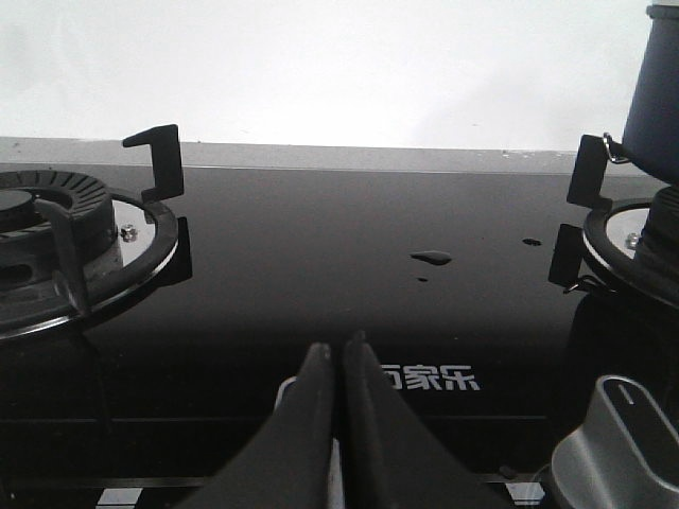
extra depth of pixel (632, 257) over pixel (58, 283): 5.3cm.
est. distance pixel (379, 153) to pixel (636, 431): 41.2cm.
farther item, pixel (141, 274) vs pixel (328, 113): Pixel (328, 113).
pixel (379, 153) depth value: 53.2cm.
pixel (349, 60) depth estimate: 51.7cm.
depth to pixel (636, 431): 14.6cm.
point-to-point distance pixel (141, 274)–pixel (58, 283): 3.9cm.
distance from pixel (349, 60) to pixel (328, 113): 5.6cm.
